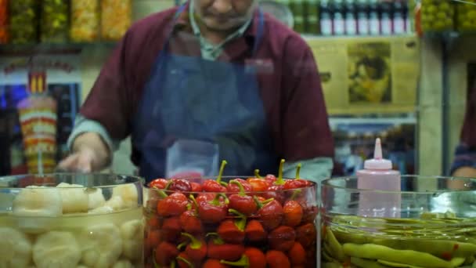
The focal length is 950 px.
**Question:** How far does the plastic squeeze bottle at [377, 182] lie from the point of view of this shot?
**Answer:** approx. 1.6 metres

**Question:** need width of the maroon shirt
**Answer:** approx. 0.5 metres

